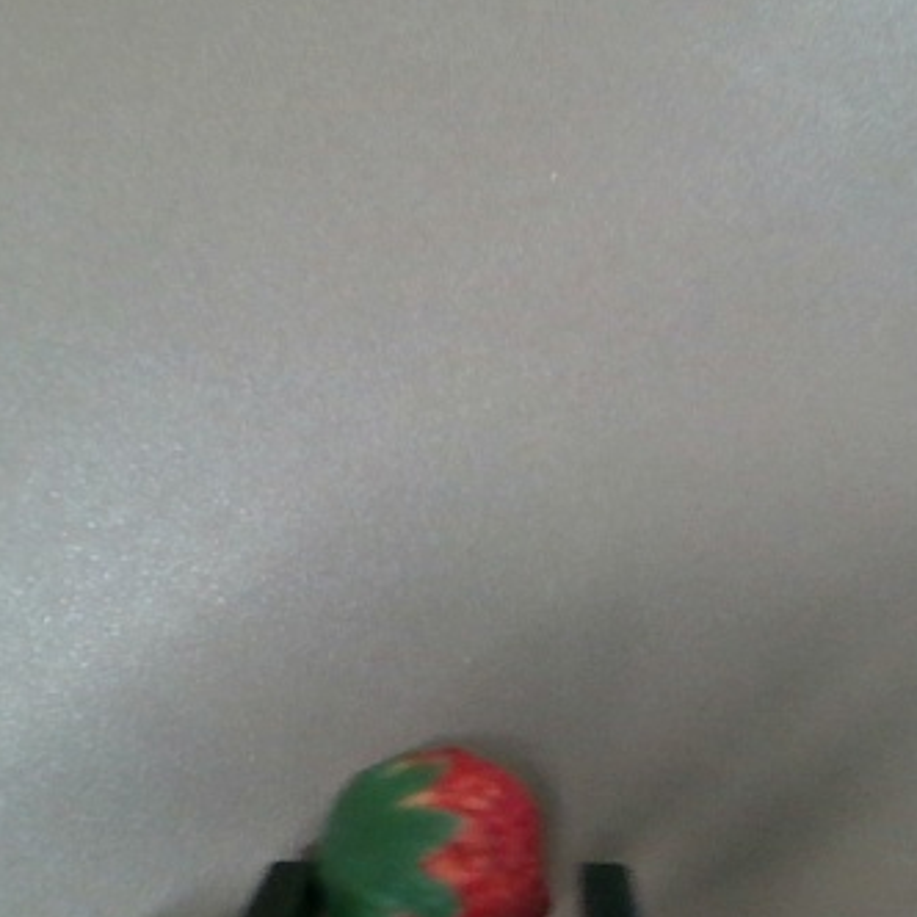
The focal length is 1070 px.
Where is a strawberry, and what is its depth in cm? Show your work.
Location: (432, 854)
Opposite edges: (321, 881), (545, 836)
Apparent span = sqrt((545 - 321)^2 + (881 - 836)^2) = 228 px
True span ≈ 3.2 cm
Distance from the camera = focal length * true span / apparent span = 1070 * 3.2 / 228 = 15.0 cm
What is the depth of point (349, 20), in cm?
17.6
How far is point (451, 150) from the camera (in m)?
0.177
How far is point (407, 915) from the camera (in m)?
0.142
